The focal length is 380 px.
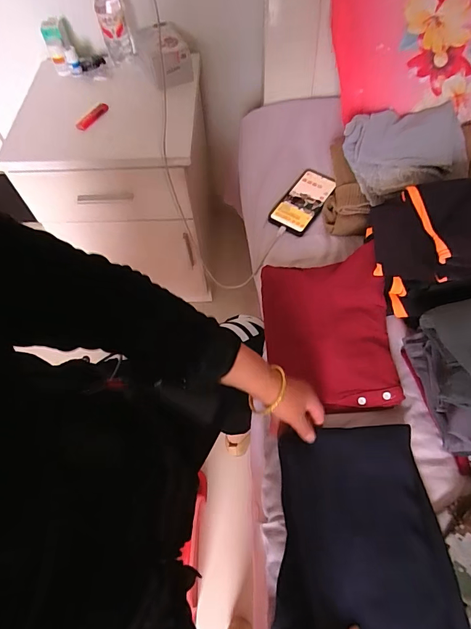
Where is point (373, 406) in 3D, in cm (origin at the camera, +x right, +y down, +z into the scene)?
(20.0, 13.3, 54.6)

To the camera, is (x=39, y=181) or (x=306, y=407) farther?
(x=39, y=181)

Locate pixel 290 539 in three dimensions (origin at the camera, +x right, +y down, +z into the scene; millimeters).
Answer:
(68, 280, 463)

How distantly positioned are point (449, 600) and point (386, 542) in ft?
0.272

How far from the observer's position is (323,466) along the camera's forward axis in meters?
0.491

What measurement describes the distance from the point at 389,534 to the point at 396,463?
3.41 inches

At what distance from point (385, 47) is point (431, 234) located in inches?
15.14

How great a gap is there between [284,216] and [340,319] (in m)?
0.256

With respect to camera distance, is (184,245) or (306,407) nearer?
(306,407)

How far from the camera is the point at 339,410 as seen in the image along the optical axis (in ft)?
1.826

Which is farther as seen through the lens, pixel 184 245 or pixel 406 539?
pixel 184 245

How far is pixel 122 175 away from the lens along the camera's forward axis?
0.809 m

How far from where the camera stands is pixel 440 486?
19.77 inches

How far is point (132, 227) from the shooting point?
3.032 ft

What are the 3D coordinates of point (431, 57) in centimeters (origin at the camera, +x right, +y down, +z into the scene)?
(34.8, -45.2, 69.5)

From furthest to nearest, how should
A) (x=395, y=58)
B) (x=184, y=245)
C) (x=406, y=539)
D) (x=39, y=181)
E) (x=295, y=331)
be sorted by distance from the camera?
(x=184, y=245) > (x=39, y=181) > (x=395, y=58) > (x=295, y=331) > (x=406, y=539)

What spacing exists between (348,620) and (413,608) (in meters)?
0.073

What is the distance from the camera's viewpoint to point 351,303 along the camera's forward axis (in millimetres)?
630

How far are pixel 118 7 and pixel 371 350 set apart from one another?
903mm

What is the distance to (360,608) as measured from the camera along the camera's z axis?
16.56 inches

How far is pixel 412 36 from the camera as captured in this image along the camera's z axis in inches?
27.07

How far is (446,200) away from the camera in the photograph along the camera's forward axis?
1.858 ft

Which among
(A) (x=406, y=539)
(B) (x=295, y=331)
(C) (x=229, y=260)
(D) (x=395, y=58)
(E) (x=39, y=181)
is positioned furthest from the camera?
(C) (x=229, y=260)
